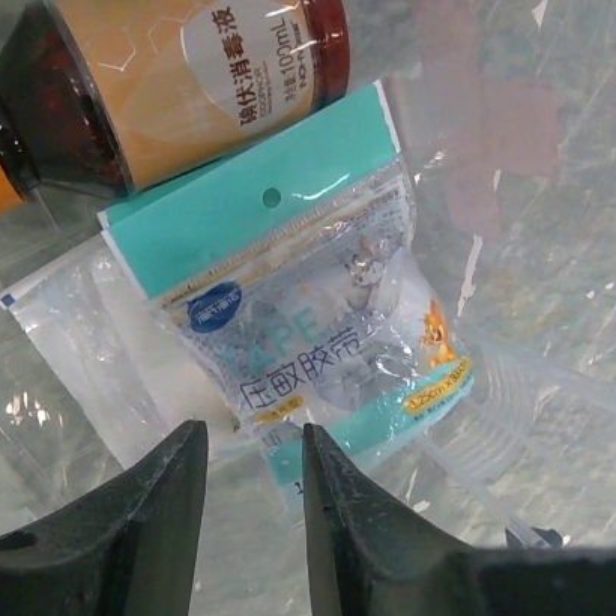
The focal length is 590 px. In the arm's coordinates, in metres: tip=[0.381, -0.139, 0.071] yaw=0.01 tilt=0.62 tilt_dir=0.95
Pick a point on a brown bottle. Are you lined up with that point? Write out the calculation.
Brown bottle: pixel (107, 96)
Going straight down, the gripper lands at: (263, 416)
Error right in the image ≈ -0.033 m
Error up in the image ≈ 0.079 m
Image right, in the arm's axes = (cos(yaw), sin(yaw)) = (cos(0.01), sin(0.01)) = (1.000, 0.010)
Image up, in the arm's axes = (-sin(yaw), cos(yaw)) = (-0.010, 1.000)
Move = error right × image right + error up × image up = -0.033 × (1.000, 0.010) + 0.079 × (-0.010, 1.000) = (-0.034, 0.079) m
Target = tip + move = (0.381, -0.139) + (-0.034, 0.079) = (0.347, -0.060) m
Distance to move = √((-0.034)² + 0.079²) = 0.086 m
Lined up (within 0.02 m)? 0.086 ≥ 0.02, so no
